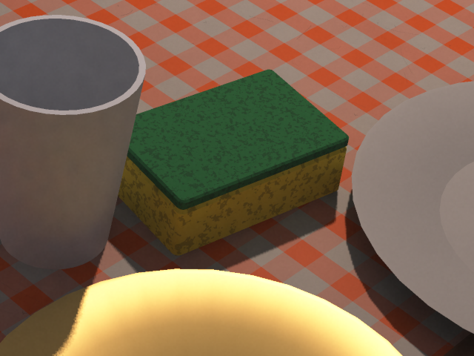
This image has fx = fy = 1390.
Query: Which is closer to where the photo was taken from, the surface at (141, 38) or the cup at (64, 147)?
Result: Closer: the cup at (64, 147)
Query: From where the camera stands, is the surface at (255, 32) or the sponge at (229, 160) closer?
Result: The sponge at (229, 160), I think.
Query: camera to the surface at (458, 165) longer than camera to the surface at (87, 45)? (yes/no)
Result: yes
